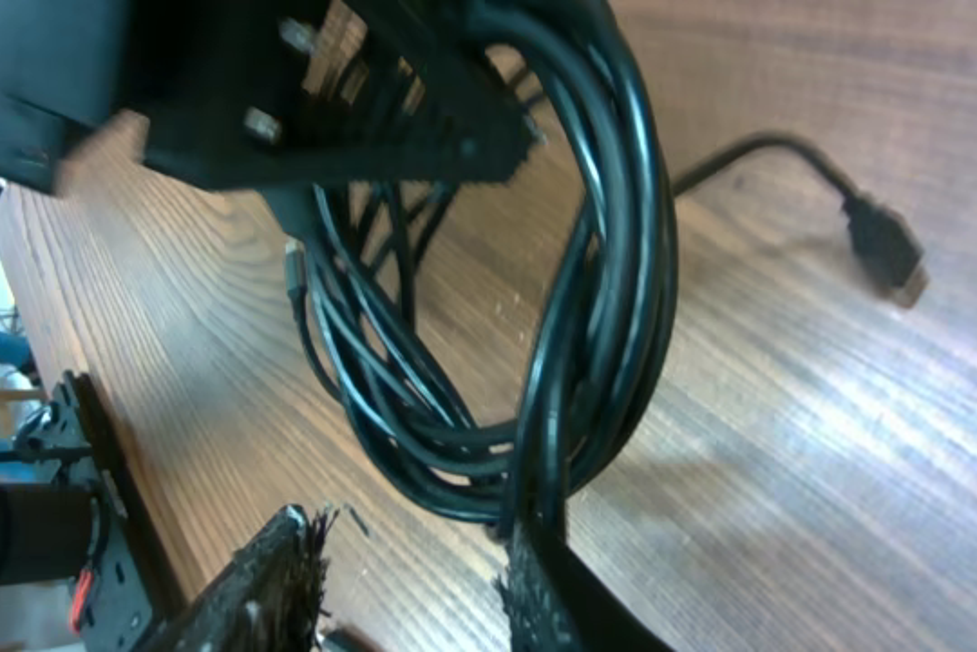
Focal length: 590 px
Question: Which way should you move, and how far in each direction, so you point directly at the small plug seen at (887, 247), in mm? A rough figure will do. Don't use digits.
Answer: right by one hundred sixty-nine millimetres, then up by eight millimetres

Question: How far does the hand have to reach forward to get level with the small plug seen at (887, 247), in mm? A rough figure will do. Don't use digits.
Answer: one hundred thirty-five millimetres

